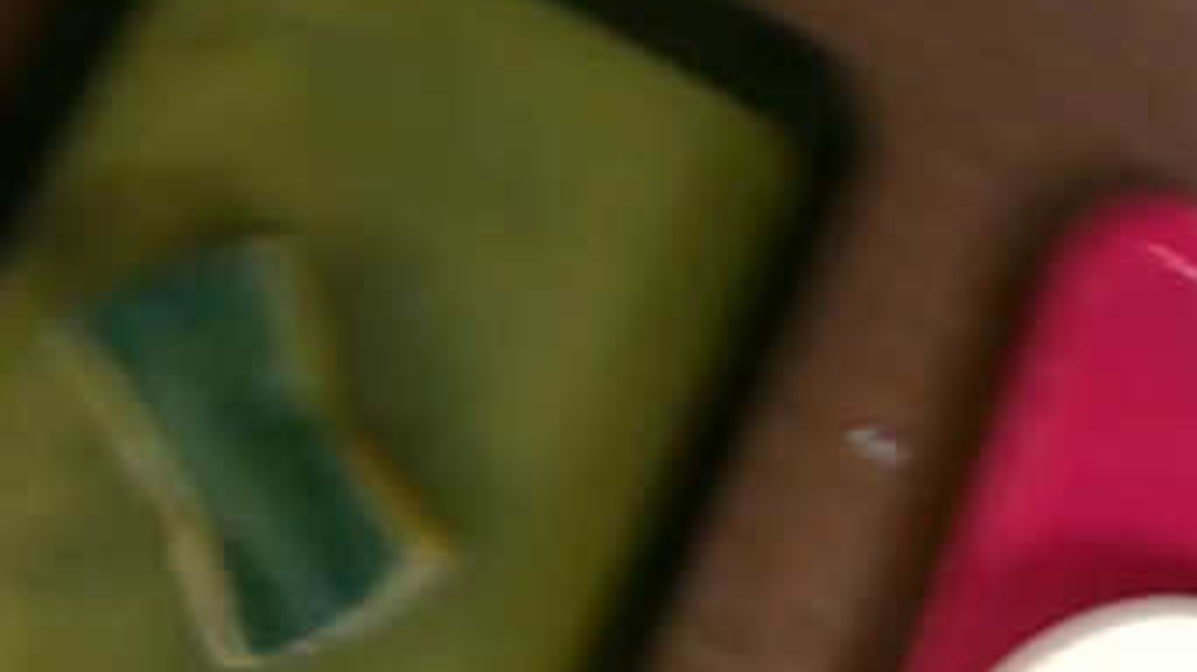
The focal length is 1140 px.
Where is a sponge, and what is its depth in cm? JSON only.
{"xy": [302, 537], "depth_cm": 27.1}
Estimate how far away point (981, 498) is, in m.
0.34
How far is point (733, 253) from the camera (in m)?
0.32
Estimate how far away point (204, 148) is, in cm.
28.8
